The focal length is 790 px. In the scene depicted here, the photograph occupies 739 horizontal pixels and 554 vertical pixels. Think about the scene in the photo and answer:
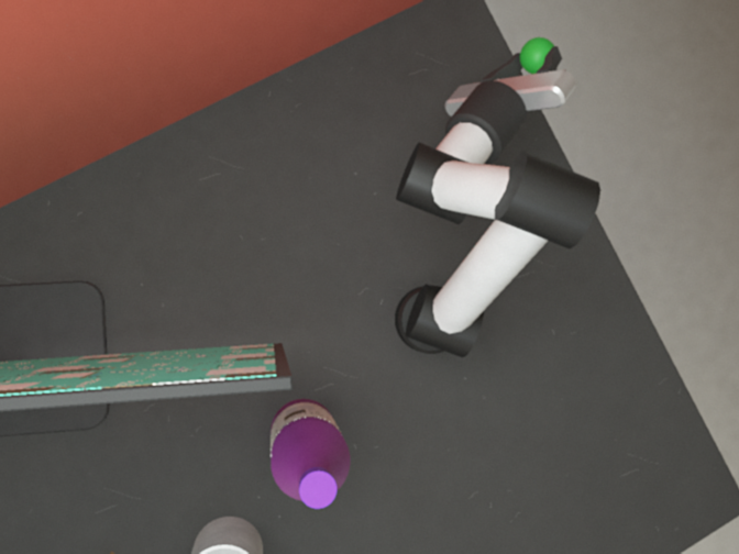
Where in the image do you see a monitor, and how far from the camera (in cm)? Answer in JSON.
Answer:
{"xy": [40, 334], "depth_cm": 90.0}

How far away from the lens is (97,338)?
90.7cm

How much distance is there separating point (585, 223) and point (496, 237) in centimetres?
8.9

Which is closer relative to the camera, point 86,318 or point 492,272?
point 492,272

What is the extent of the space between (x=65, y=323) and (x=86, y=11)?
17.52 inches

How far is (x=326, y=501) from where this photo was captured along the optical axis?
644 mm

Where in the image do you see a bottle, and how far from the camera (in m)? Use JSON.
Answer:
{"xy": [308, 453], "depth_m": 0.711}

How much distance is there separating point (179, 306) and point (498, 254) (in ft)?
1.341

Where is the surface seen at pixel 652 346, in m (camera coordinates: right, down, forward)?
(0.362, 0.089, 1.001)

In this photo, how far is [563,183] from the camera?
2.084 ft

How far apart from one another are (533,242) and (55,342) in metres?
0.555

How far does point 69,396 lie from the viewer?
1.453 ft

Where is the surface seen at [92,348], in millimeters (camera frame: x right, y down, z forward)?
(-315, 82, 906)

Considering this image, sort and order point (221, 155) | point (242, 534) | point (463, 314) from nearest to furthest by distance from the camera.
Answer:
1. point (463, 314)
2. point (242, 534)
3. point (221, 155)

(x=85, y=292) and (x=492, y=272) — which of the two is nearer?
(x=492, y=272)

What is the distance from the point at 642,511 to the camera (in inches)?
39.06

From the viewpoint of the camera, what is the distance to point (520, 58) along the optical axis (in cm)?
89.9

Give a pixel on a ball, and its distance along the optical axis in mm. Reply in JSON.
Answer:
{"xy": [535, 54], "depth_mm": 881}

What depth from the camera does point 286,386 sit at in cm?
45.8

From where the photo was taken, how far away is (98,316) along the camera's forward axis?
908mm
